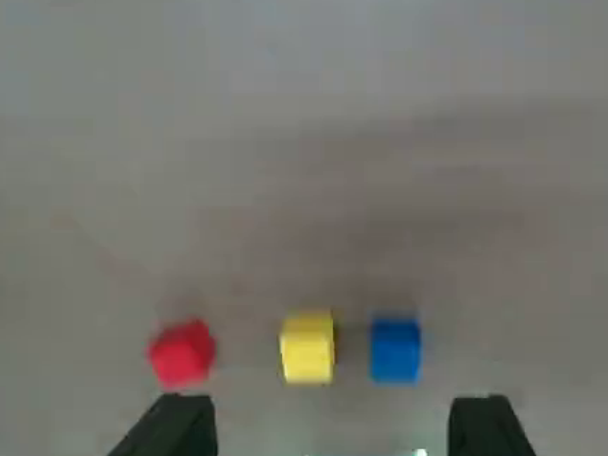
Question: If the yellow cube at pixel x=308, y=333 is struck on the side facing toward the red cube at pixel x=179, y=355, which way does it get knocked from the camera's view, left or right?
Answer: right

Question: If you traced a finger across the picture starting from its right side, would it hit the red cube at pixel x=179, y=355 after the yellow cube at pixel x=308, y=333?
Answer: yes

